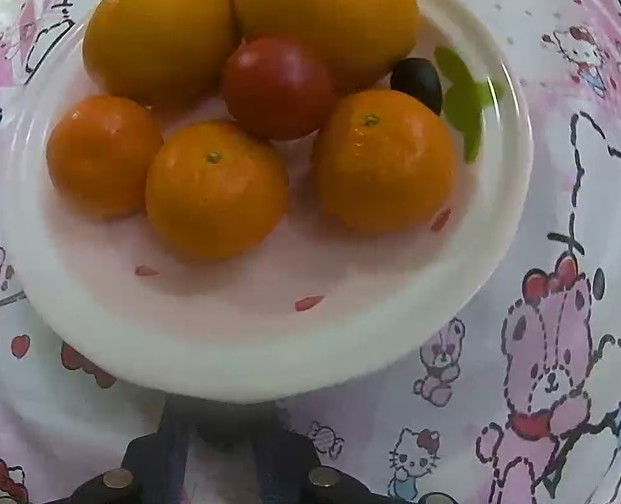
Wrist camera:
Seen from the camera, the point at column 213, row 166 lies at a depth of 0.103 metres.
The distance from the camera to the point at column 20, row 173 exceeds that to the point at column 102, row 35 by 0.020 metres.
The distance from the camera to the point at column 45, row 345 is 0.121 metres.
Taking depth into account, the point at column 129, row 51 and the point at column 296, row 76 are 0.058 metres apart.
Relative to the camera, the point at column 296, row 76 sits at a depth of 0.097 metres.
Along the camera's viewing axis, the point at column 129, row 51 is 0.105 metres out.
